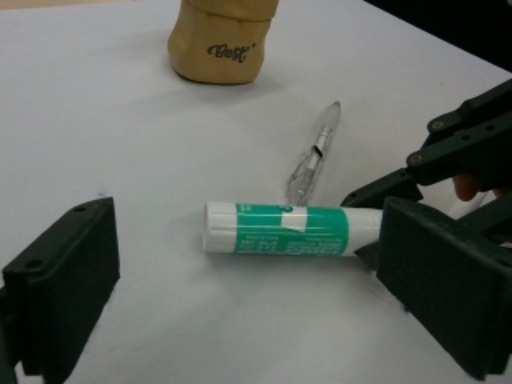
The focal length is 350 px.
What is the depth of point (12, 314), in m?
0.065
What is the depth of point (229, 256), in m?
0.184
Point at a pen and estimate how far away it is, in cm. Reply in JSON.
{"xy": [304, 176], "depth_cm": 23.0}
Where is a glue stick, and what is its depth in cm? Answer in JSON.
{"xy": [247, 228], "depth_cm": 16.7}
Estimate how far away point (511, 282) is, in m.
0.061
